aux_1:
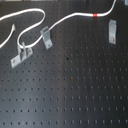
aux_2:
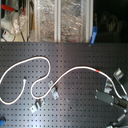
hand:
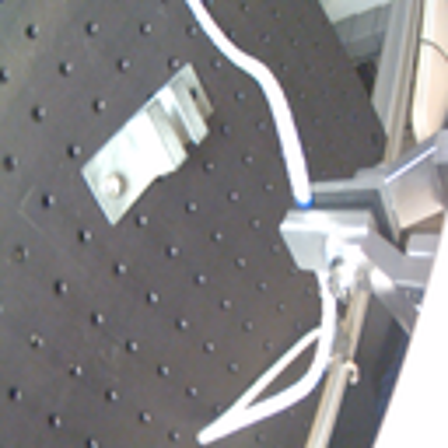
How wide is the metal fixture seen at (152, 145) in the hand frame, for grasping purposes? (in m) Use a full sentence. A gripper closing on the metal fixture seen at (152, 145) in the hand frame needs an opening of about 0.038 meters.
